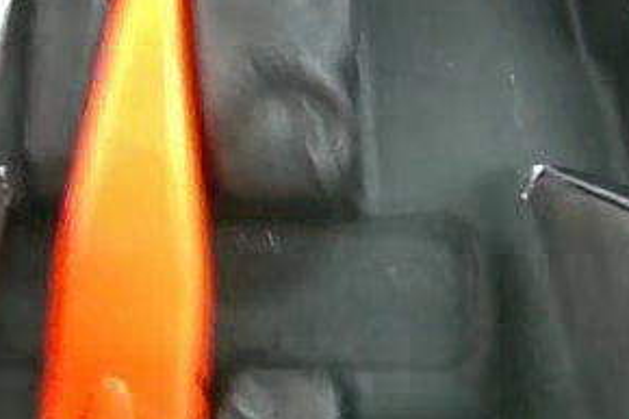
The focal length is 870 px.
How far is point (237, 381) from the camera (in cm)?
9.6
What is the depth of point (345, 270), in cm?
10.3
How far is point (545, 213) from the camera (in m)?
0.102
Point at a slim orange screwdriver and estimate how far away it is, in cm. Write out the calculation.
Position in the image: (126, 278)
Endpoints: (58, 222), (210, 230)
Size in pixels = √((210 - 58)² + (230 - 222)²) = 152 px
Physical size ≈ 1.7 cm
Depth = focal length · physical size / size in pixels = 870 · 1.7 / 152 = 9.7 cm
